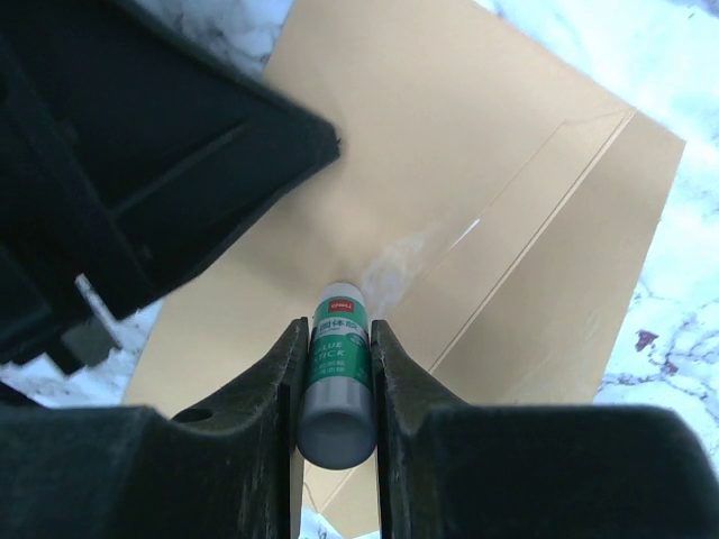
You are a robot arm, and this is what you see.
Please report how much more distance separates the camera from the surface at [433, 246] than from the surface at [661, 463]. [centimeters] 13.2 cm.
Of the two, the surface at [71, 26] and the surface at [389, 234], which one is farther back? The surface at [389, 234].
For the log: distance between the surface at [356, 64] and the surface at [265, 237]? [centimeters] 7.0 cm.
